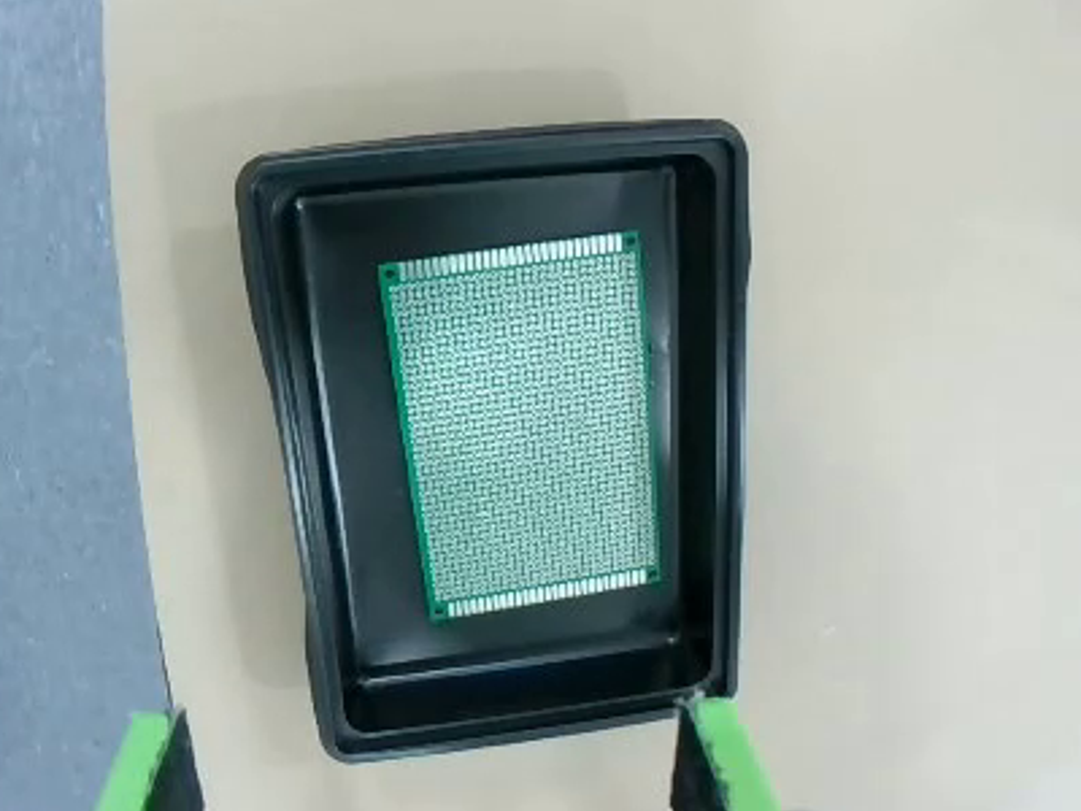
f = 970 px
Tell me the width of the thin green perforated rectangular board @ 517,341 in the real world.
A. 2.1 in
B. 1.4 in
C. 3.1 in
C
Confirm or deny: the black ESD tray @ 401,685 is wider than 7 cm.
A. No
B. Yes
B
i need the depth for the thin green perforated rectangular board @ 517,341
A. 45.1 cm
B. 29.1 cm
B
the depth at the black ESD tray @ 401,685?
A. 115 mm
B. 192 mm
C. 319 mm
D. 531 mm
C
